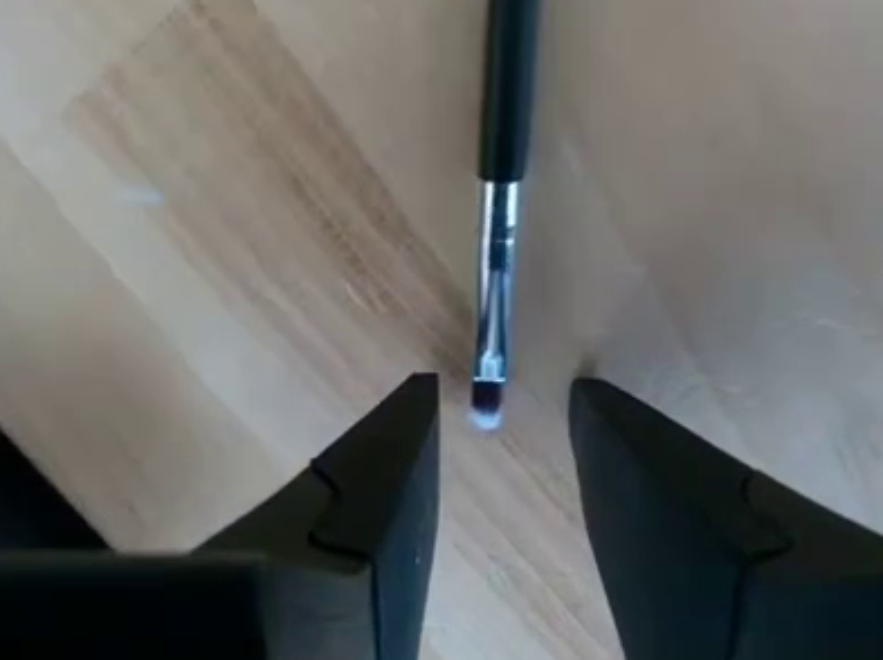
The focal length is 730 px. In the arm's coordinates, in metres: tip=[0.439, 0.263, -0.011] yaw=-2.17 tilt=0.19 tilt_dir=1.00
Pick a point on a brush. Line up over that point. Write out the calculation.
Brush: pixel (504, 151)
Where the gripper would land: (518, 406)
Error right in the image: about -0.003 m
Error up in the image: about 0.039 m
Image right, in the arm's axes = (cos(yaw), sin(yaw)) = (cos(-2.17), sin(-2.17)) = (-0.564, -0.826)
Image up, in the arm's axes = (-sin(yaw), cos(yaw)) = (0.826, -0.564)
Move = error right * image right + error up * image up = -0.003 * (-0.564, -0.826) + 0.039 * (0.826, -0.564) = (0.034, -0.020) m
Goal = tip + move = (0.439, 0.263) + (0.034, -0.020) = (0.473, 0.243) m
Distance to move = sqrt(0.034^2 + (-0.020)^2) = 0.039 m
Lined up before moving (within 0.02 m)? 0.039 >= 0.02, so no
